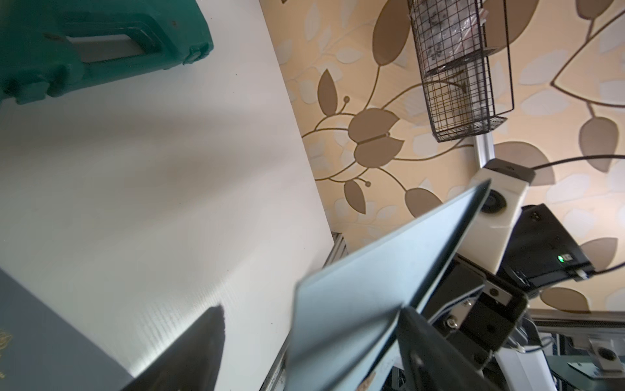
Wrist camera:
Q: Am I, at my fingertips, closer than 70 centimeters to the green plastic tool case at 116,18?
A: Yes
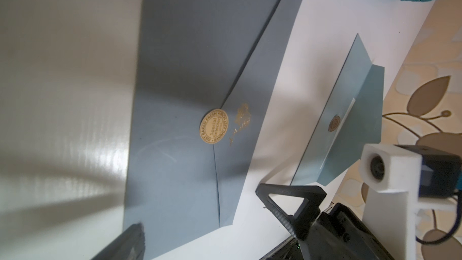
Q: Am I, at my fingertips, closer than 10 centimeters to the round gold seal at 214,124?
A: Yes
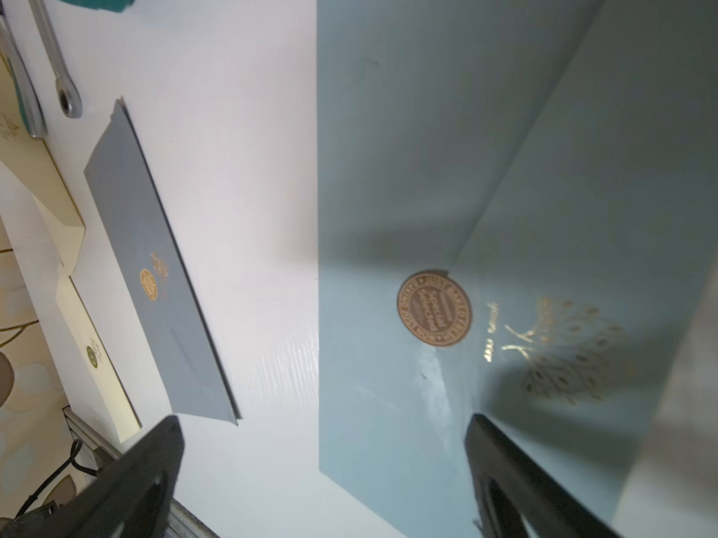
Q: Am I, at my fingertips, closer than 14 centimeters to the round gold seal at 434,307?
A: Yes
